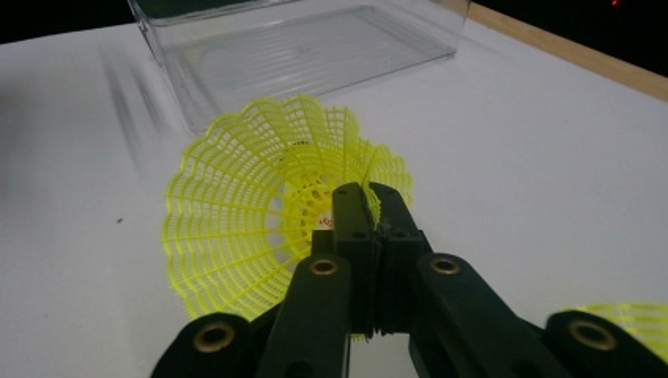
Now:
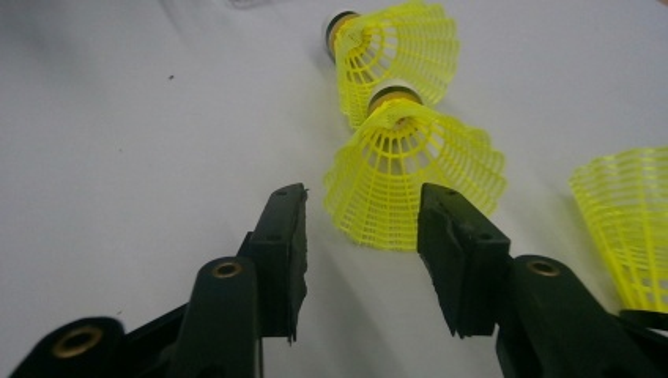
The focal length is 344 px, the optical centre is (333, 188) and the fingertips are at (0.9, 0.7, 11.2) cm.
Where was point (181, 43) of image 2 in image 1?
[138, 183]
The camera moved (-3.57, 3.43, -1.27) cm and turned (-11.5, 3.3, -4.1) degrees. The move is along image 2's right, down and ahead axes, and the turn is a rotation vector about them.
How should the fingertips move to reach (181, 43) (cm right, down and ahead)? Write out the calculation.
In image 1: (138, 183)
Lens distortion: small
Corrected for the turn = (138, 183) rotated by (11.5, -3.3, 4.1) degrees = (108, 96)
Shift in x = 108 − 181 = -73 px
Pixels from centre = 108 − 333 = -225 px
Depth = (focal length × move right − pixels from centre × move ahead) ÷ shift = (344 × (-3.57) − (-225) × (-1.27)) ÷ (-73) = (-1228.08 − 285.75) ÷ (-73) = -1513.83 ÷ (-73) = 20.7 cm
Right of the camera = (x − centre x) × depth ÷ focal length = (181 − 333) × 20.7 ÷ 344 = -9.1 cm
Down from the camera = (y − centre y) × depth ÷ focal length = (43 − 188) × 20.7 ÷ 344 = -8.7 cm
From the fingertips = (right, down, depth) − fingertips = (-9.1, -8.7, 20.7) − (0.9, 0.7, 11.2) = (-10.0, -9.4, 9.5) cm
Between the fingers? no
